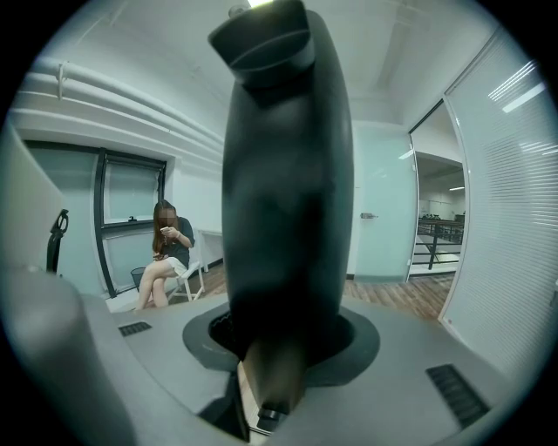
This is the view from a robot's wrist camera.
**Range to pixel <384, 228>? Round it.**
1.6 m

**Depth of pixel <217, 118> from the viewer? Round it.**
2.0 m

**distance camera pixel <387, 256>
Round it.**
1.6 m

